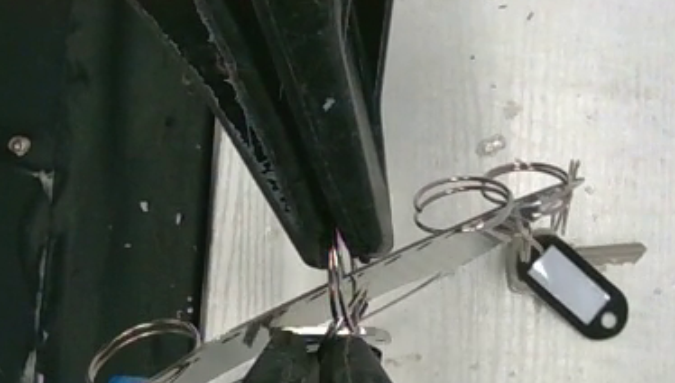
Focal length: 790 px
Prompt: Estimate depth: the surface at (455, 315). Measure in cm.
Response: Approx. 29.9cm.

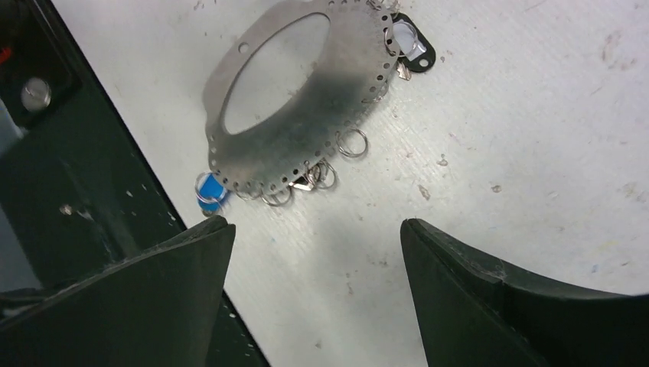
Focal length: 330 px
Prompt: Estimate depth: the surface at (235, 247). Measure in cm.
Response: Approx. 24.4cm.

